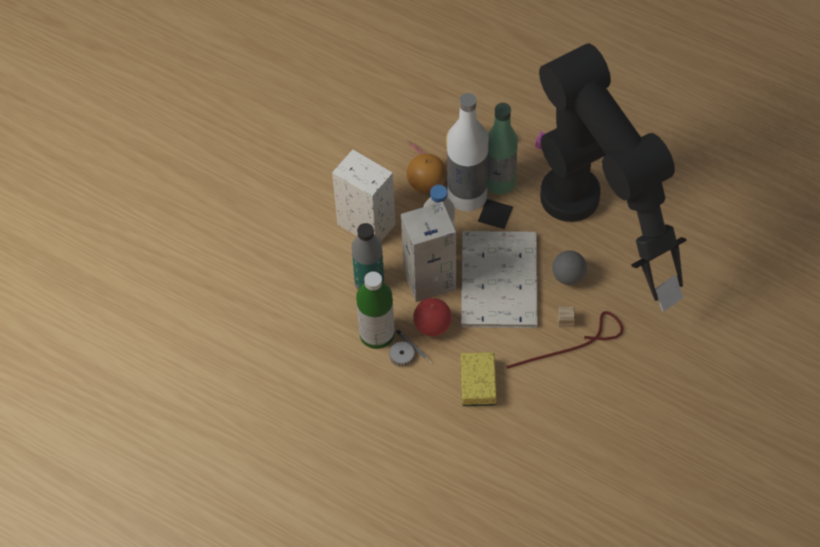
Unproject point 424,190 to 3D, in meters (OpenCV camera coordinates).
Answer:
(0.027, -0.158, 3.527)

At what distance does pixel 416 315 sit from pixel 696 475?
575 millimetres

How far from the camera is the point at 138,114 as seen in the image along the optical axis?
3.679 m

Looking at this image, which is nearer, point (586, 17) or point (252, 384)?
point (252, 384)

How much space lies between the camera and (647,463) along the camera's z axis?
325.1cm

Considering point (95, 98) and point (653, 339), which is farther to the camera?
point (95, 98)

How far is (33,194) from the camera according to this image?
3.582 metres

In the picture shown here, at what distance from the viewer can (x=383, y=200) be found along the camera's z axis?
3.412m

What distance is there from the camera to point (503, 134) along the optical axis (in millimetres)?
3417

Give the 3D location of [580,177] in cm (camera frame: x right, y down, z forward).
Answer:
(31.6, -17.8, 343.8)

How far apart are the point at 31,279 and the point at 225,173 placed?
1.392 ft

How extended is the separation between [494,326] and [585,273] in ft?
0.638

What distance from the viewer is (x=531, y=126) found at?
364.1cm

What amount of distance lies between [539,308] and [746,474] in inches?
19.26

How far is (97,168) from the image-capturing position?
3.611 m

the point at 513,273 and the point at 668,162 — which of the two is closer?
the point at 668,162

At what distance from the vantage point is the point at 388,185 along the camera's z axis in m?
3.391

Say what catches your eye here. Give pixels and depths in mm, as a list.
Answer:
- sponge (478, 379): 3311 mm
- bottle (502, 152): 3443 mm
